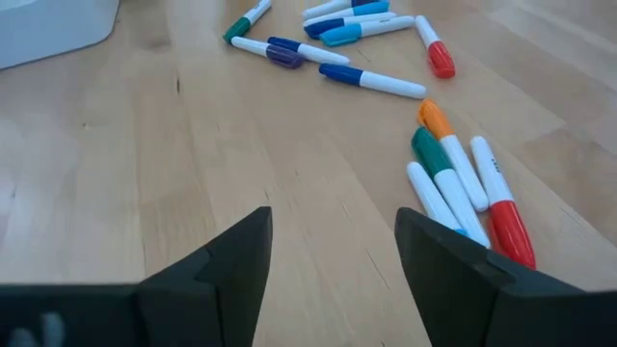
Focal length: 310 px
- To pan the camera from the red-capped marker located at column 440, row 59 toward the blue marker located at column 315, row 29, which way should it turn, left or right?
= left
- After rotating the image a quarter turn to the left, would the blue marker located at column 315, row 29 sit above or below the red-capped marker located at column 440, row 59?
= below
